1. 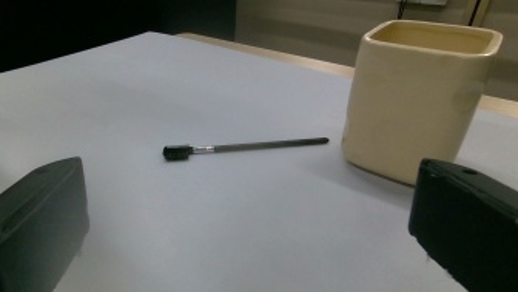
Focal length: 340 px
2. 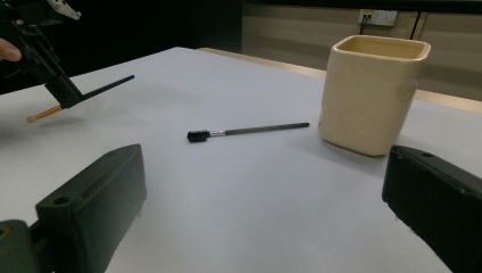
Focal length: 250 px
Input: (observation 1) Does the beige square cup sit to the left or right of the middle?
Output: Right
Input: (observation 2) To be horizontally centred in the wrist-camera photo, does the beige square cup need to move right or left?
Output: Left
